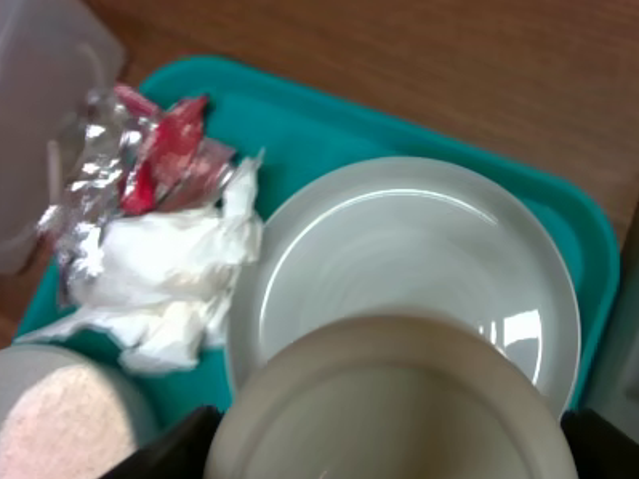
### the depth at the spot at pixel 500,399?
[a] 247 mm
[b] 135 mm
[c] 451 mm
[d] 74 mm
d

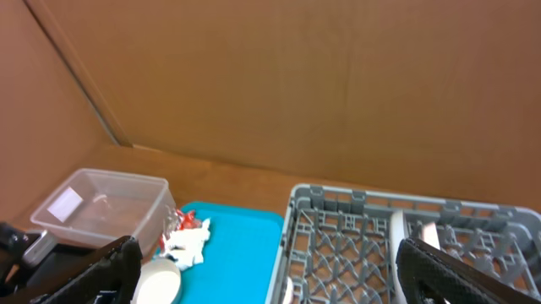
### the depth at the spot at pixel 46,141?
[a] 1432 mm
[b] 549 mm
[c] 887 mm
c

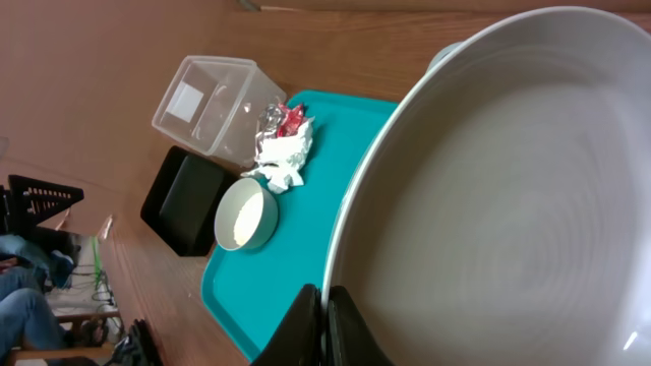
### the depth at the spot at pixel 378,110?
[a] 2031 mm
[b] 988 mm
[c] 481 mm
c

